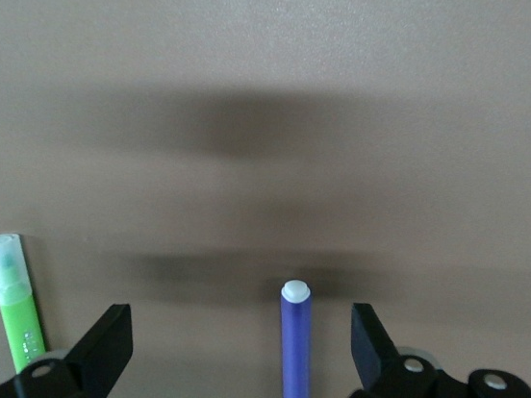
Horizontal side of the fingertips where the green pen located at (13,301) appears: left
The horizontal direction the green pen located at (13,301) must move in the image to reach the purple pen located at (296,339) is right.
